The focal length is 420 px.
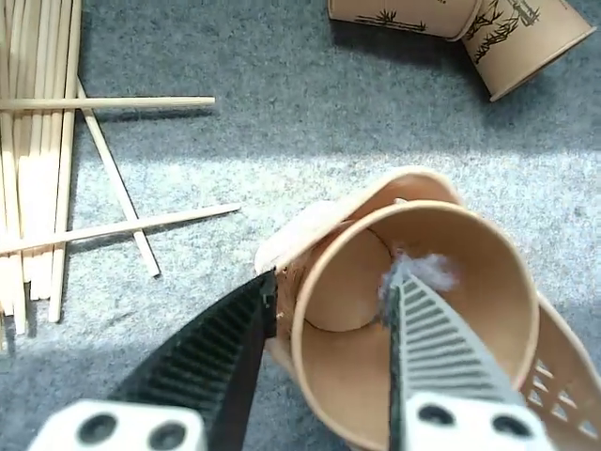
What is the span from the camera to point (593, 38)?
0.33m

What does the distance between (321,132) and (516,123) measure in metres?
0.15

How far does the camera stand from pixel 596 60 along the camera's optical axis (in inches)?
12.82

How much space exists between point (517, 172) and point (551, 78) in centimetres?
8.3

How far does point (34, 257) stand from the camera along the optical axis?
9.43 inches

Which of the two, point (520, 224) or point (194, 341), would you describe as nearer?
point (194, 341)

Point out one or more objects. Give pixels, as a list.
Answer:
- chopsticks [38,141]

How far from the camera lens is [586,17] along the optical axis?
1.112 feet

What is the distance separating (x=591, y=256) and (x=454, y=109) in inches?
5.38

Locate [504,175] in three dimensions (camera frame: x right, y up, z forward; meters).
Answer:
(0.146, 0.036, 0.305)

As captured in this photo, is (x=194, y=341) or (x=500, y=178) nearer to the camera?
(x=194, y=341)

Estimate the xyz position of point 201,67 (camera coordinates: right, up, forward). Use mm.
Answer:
(-65, 105, 282)

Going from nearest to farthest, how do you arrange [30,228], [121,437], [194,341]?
1. [121,437]
2. [194,341]
3. [30,228]

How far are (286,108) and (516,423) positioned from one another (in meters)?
0.24

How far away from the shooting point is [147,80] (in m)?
0.28

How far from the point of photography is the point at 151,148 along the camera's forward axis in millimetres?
268

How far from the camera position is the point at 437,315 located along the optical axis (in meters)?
0.11

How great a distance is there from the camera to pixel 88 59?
0.28m
